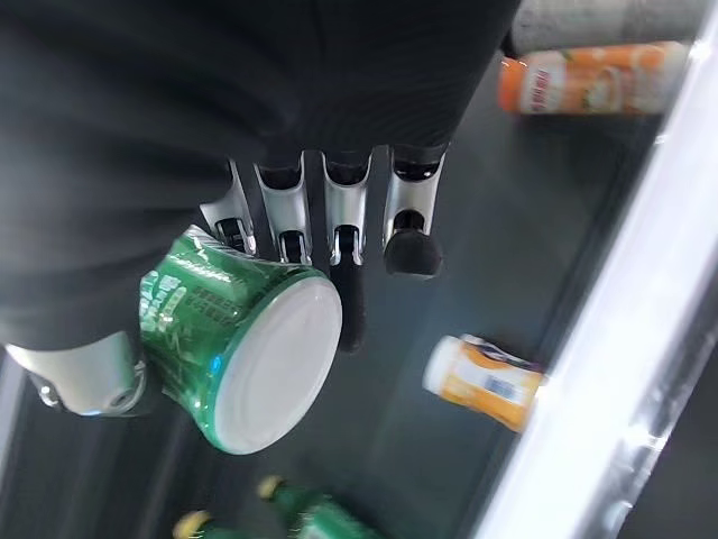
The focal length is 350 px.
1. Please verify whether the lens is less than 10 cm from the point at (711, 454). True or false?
false
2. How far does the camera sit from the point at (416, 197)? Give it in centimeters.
approximately 11.4 cm
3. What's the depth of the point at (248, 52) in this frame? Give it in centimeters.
approximately 4.9 cm
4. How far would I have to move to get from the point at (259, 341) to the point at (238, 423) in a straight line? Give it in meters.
approximately 0.023 m
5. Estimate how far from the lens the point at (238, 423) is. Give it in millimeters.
approximately 89 mm
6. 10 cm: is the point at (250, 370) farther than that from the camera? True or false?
false
